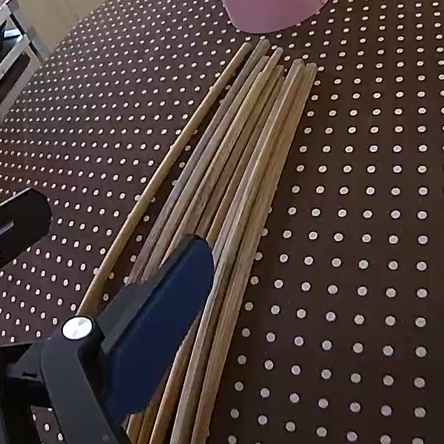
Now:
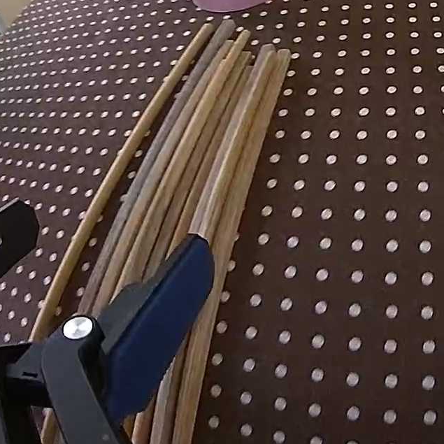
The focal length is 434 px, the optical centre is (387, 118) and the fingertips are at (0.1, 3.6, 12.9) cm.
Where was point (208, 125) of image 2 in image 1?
[246, 126]
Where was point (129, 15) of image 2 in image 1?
[175, 36]
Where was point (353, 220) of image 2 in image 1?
[365, 216]
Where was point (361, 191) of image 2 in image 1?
[373, 182]
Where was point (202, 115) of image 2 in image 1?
[242, 118]
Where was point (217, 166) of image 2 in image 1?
[253, 160]
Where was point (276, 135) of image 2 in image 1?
[303, 132]
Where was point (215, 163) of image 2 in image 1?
[251, 158]
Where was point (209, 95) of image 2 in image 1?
[248, 101]
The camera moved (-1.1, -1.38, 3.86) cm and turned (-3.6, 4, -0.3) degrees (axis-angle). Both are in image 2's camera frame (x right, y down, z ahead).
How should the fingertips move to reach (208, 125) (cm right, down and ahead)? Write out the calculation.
Same point in image 1: (246, 126)
Lens distortion: significant, but it mostly cancels in the depth
Corrected for the turn = (246, 126) rotated by (3.6, -4, 0.3) degrees = (212, 98)
Parallax in y = 98 - 125 = -27 px
Pixels from centre = 98 - 118 = -20 px
Depth = (focal length * move down - pixels from centre * move ahead) / parallax = (434 * (-1.38) - (-20) * 3.86) / (-27) = (-598.92 - (-77.2)) / (-27) = -521.72 / (-27) = 19.3 cm
Right of the camera: about -8.5 cm
Down from the camera: about 0.3 cm
From the fingertips = (right, down, depth) - fingertips = (-8.5, 0.3, 19.3) - (0.1, 3.6, 12.9) = (-8.6, -3.3, 6.4) cm
Would closing now pinch that exact spot? no
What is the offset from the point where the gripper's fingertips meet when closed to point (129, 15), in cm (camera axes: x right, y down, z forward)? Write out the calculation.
Same point in image 1: (175, 36)
Lens distortion: too large to triangulate
Depth: about 25.8 cm
Right of the camera: about -18.1 cm
Down from the camera: about -7.2 cm
From the fingertips = (right, down, depth) - fingertips = (-18.1, -7.2, 25.8) - (0.1, 3.6, 12.9) = (-18.2, -10.8, 12.9) cm
Would closing now pinch that exact spot? no
